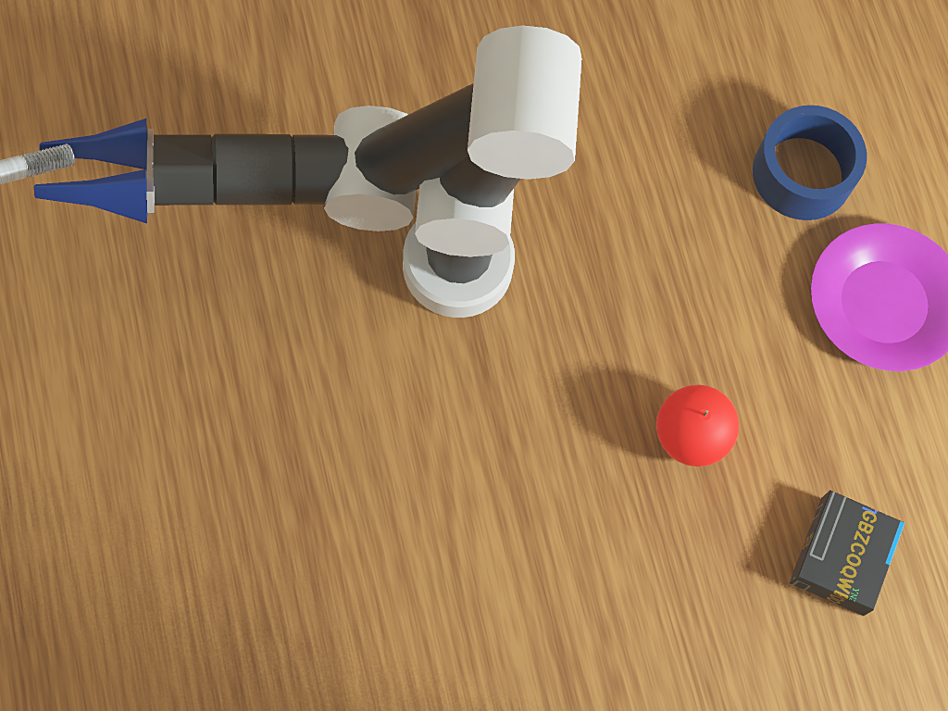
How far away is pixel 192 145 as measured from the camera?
134.0 cm

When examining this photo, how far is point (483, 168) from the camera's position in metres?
1.154

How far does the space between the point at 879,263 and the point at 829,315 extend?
0.260 feet

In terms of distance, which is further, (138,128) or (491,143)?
(138,128)

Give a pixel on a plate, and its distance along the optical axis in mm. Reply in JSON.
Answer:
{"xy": [884, 296], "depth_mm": 1461}

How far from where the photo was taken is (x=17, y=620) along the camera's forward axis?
132.7 cm

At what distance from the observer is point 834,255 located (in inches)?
57.45

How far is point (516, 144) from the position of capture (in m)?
1.113

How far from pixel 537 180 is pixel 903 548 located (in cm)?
47.3

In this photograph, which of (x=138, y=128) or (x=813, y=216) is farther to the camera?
(x=813, y=216)

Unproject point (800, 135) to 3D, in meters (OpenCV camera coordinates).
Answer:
(0.313, -0.211, 1.508)

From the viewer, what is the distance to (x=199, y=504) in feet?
4.486

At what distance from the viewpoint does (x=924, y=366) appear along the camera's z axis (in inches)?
56.10

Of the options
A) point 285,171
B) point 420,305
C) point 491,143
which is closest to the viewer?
point 491,143

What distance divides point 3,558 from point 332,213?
409 mm

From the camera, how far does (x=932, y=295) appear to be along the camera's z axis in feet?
4.792

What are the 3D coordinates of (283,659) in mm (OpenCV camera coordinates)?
(-161, 257, 1328)

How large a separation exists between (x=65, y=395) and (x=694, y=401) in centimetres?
55.4
